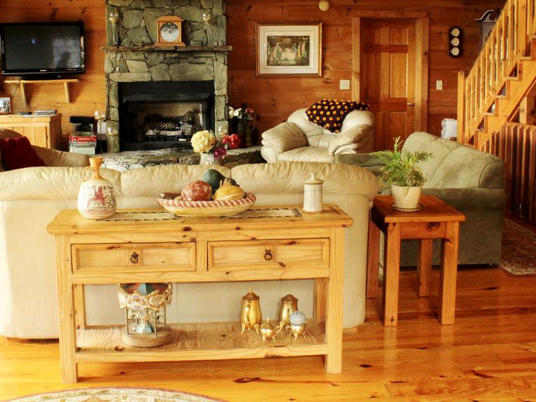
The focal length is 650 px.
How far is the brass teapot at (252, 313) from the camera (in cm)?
302.1
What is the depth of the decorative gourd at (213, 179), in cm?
301.0
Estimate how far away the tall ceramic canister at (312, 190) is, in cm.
292.8
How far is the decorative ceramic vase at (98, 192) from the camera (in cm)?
281.6
